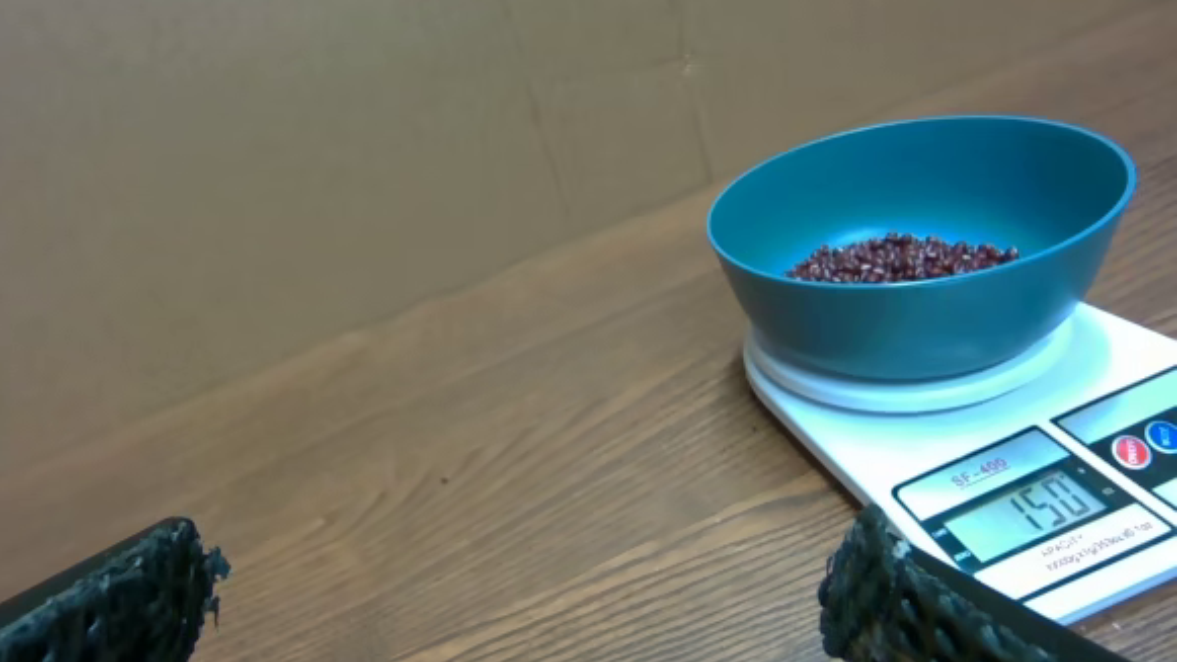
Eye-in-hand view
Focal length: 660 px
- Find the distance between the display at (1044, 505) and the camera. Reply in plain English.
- Close to 24.0 centimeters.
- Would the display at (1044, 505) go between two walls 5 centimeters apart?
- Yep.
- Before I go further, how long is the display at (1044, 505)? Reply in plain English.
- Maybe 5.1 centimeters.
